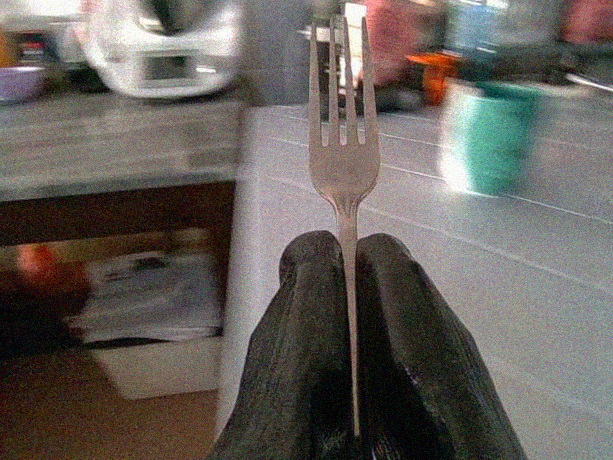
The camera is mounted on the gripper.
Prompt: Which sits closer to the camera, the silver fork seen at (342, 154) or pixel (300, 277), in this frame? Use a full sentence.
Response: Out of the silver fork seen at (342, 154) and pixel (300, 277), closest to the camera is pixel (300, 277).

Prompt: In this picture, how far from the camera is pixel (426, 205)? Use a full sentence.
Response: The depth of pixel (426, 205) is 34.7 cm.

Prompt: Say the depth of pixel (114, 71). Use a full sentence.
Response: The camera's distance to pixel (114, 71) comes out to 78.1 cm.

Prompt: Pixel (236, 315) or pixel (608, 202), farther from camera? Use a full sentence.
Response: In this photo, of pixel (236, 315) and pixel (608, 202), the more distant one is pixel (608, 202).

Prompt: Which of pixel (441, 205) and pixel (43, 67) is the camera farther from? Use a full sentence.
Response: Measured from the camera, the farther of pixel (441, 205) and pixel (43, 67) is pixel (43, 67).

